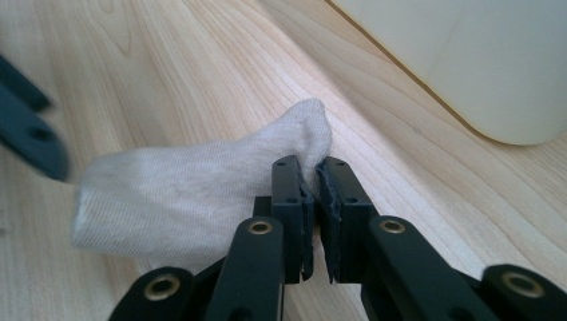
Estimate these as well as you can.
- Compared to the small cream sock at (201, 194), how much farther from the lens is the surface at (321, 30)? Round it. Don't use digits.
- Nine centimetres
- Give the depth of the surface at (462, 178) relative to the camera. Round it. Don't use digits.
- Thirteen centimetres
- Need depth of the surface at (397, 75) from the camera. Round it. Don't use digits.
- Sixteen centimetres
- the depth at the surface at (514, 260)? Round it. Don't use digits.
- Eleven centimetres
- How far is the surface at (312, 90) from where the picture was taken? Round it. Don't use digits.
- Sixteen centimetres
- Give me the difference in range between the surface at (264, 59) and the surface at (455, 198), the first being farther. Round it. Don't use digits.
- Five centimetres
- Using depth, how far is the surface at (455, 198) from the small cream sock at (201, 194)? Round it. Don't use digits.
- Eleven centimetres
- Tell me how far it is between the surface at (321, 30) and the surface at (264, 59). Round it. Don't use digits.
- Four centimetres
